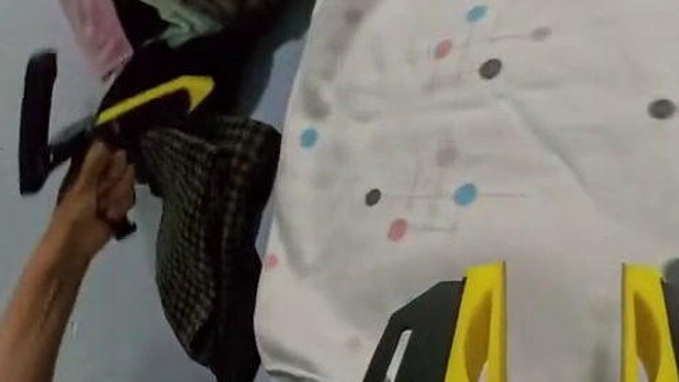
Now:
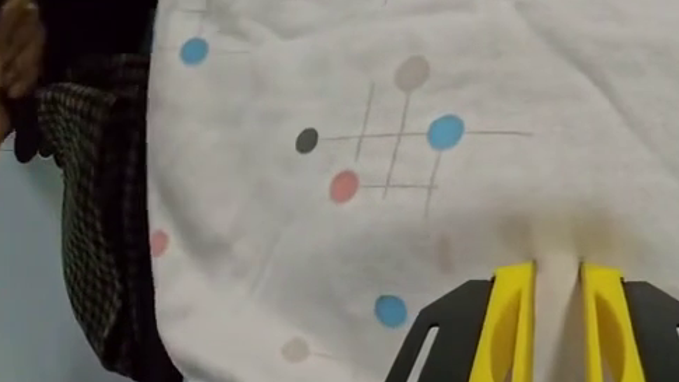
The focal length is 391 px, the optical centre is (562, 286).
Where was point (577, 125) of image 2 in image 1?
[550, 189]
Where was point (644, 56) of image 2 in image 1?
[596, 138]
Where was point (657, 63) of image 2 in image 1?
[604, 142]
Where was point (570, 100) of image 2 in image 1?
[546, 172]
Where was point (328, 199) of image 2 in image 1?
[386, 238]
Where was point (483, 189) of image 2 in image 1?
[488, 233]
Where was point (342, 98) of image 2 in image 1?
[399, 169]
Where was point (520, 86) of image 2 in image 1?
[514, 163]
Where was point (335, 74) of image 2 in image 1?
[395, 152]
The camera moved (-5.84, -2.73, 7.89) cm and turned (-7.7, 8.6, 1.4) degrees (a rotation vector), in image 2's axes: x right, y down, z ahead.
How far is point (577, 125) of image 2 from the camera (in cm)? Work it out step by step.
In image 1: (550, 189)
Lens distortion: too large to triangulate
Depth by eye: about 17.9 cm
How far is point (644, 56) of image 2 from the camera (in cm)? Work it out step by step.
In image 1: (596, 138)
Lens distortion: too large to triangulate
Depth by eye: about 17.1 cm
